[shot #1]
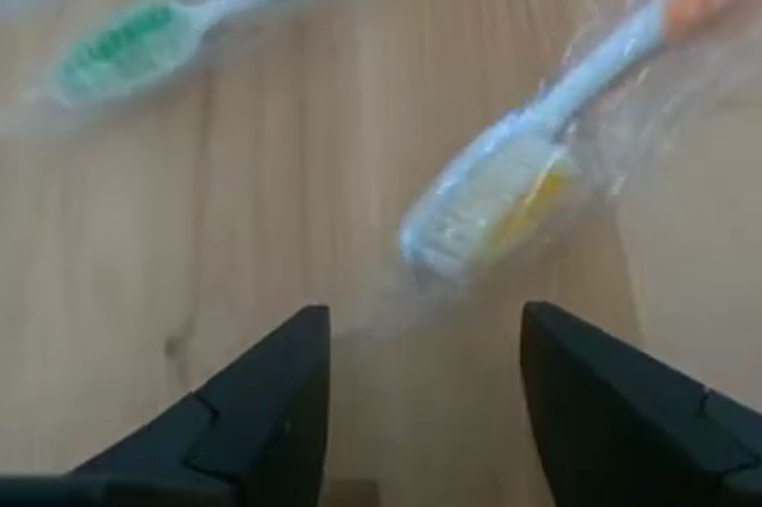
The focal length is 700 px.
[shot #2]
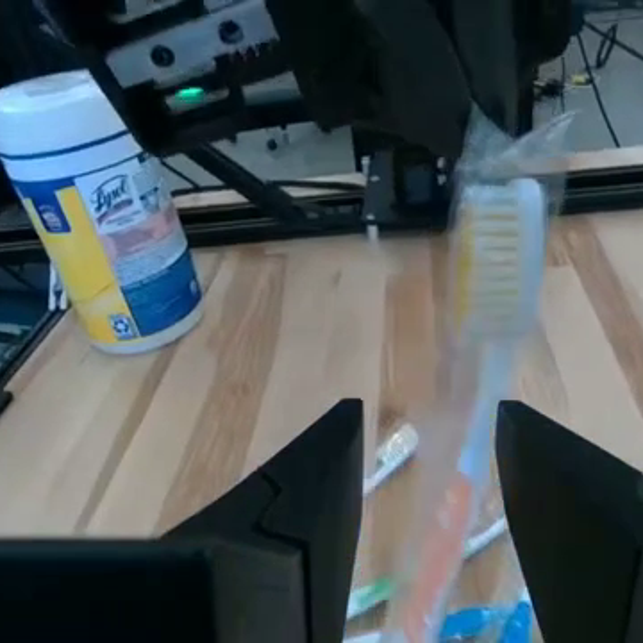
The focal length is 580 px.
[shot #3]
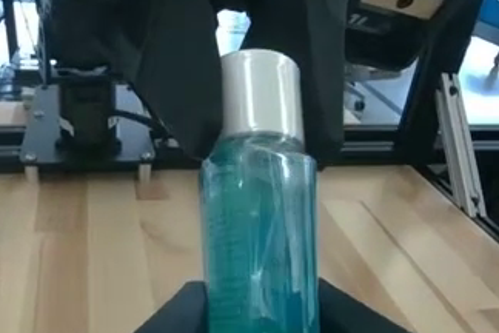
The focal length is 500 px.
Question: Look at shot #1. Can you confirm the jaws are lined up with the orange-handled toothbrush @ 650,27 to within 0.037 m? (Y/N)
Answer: N

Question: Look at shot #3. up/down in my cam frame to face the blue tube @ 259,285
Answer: up

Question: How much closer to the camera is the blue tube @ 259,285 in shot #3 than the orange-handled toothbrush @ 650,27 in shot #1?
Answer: 0.045 m

